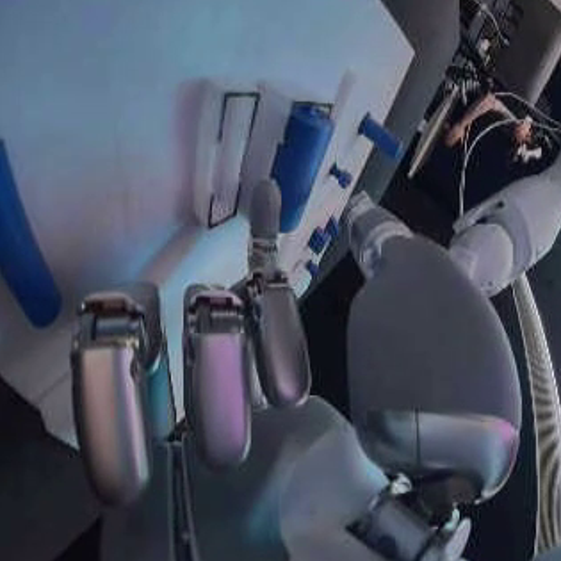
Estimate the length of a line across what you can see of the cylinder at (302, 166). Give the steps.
Real size ≈ 2.4 cm
Edges: (274, 157), (318, 172)
Size in pixels = √((318 − 274)² + (172 − 157)²) = 46 px
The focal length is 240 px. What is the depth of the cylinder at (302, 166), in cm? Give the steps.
Depth = focal length × real size ÷ size in pixels = 240 × 2.4 ÷ 46 = 12.5 cm
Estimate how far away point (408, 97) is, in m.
0.322
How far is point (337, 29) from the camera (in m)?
0.115
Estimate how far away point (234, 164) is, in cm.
10.7
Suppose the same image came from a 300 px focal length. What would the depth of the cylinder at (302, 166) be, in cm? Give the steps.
Depth = focal length × real size ÷ size in pixels = 300 × 2.4 ÷ 46 = 15.7 cm
